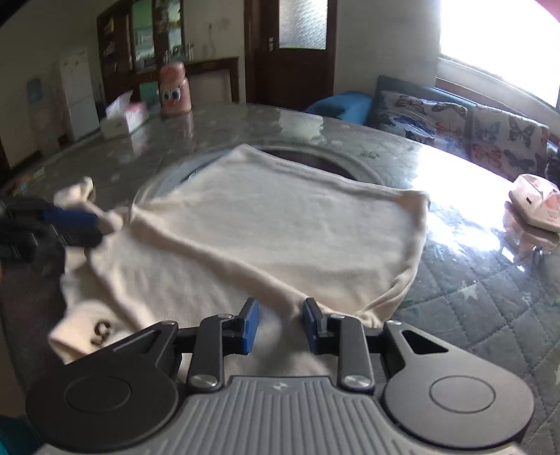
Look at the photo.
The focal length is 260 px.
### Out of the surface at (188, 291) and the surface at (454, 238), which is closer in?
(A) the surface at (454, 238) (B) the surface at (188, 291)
B

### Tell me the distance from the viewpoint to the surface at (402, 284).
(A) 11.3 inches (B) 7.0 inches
B

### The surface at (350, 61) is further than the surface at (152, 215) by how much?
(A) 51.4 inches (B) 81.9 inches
A

